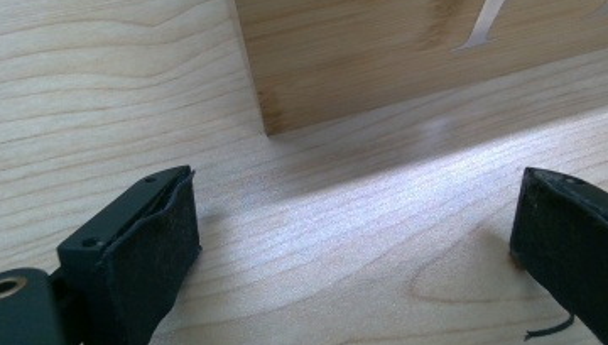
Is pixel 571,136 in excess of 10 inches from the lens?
No.
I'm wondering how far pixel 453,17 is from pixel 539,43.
1.7 inches.
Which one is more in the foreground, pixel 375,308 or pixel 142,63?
Pixel 375,308.
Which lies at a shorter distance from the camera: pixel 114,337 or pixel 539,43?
Pixel 114,337.
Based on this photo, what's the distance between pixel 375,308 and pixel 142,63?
4.4 inches.
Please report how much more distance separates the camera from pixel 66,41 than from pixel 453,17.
1.8 inches.
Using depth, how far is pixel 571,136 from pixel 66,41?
6.9 inches.
